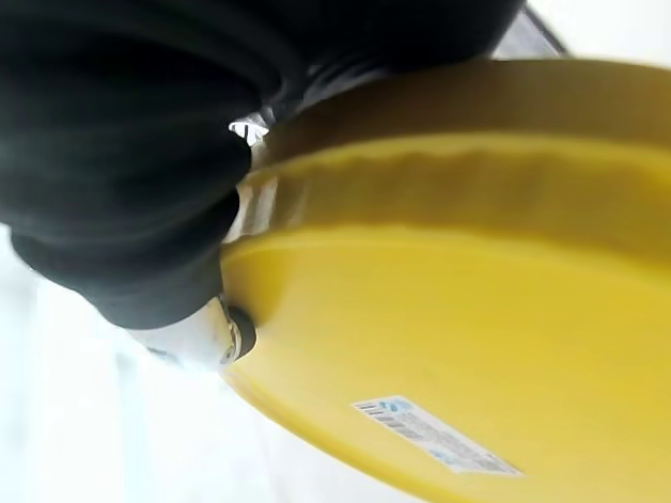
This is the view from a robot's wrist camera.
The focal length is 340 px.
- Which is the closer of the two, the point at (505, 437) or the point at (151, 292)?
= point at (151, 292)
- Next: the point at (207, 320) or the point at (542, 443), which is closer to the camera?
= point at (207, 320)
- How far does the camera sit from the point at (297, 334)? Give it in inches.
= 4.7
